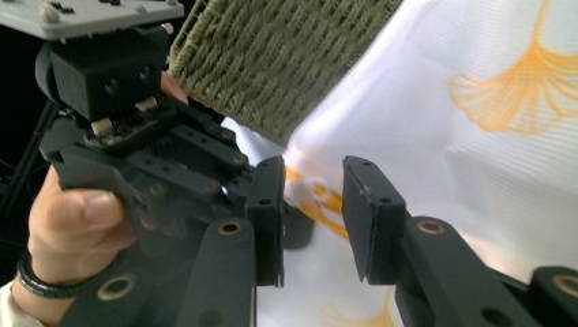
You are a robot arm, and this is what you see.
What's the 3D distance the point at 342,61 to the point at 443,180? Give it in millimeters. 137 millimeters
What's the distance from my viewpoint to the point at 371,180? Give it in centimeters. 8.8 centimeters
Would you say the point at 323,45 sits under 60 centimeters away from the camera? Yes
